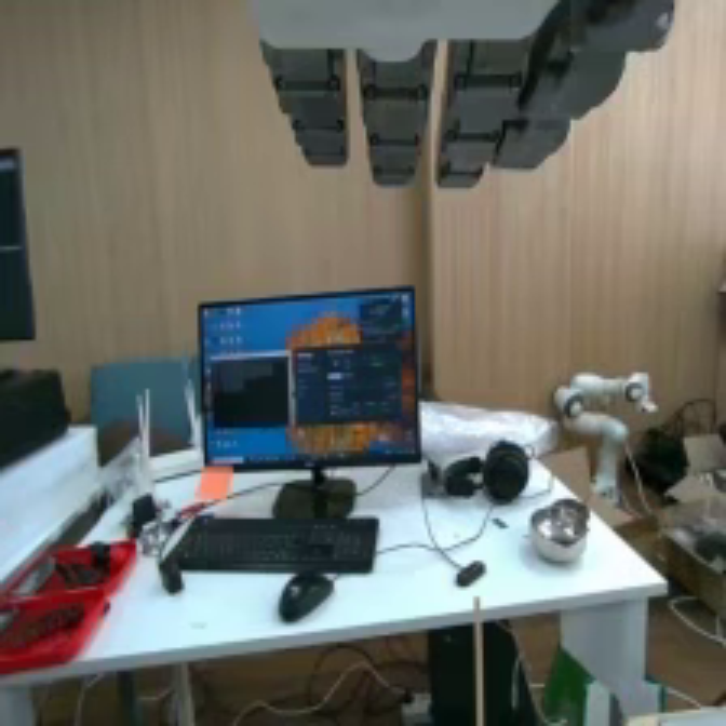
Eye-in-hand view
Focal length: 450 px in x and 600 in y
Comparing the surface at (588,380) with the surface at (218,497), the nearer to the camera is the surface at (218,497).
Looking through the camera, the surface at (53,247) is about 261 cm away.
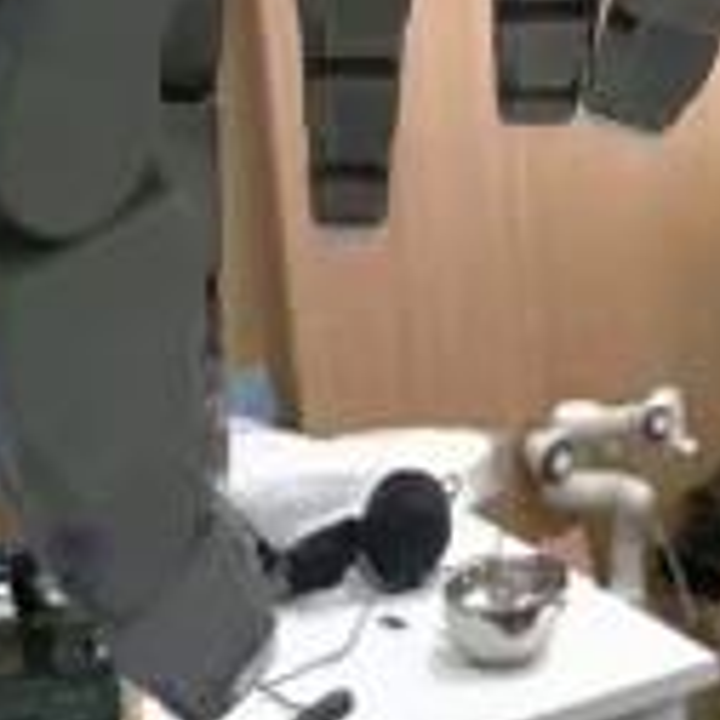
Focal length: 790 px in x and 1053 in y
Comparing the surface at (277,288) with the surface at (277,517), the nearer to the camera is the surface at (277,517).
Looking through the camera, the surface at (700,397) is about 292 cm away.
